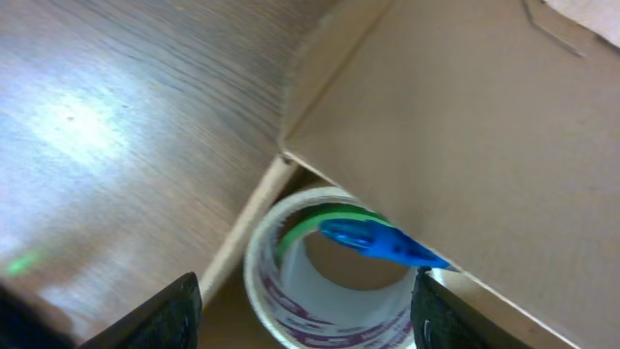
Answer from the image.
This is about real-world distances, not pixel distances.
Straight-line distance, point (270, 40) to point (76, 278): 29.1cm.
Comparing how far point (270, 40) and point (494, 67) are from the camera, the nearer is point (494, 67).
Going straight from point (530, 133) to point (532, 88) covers 2.1cm.
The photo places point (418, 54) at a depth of 12.2cm.
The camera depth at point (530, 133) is 12.2cm.
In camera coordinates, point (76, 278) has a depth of 29.9cm.
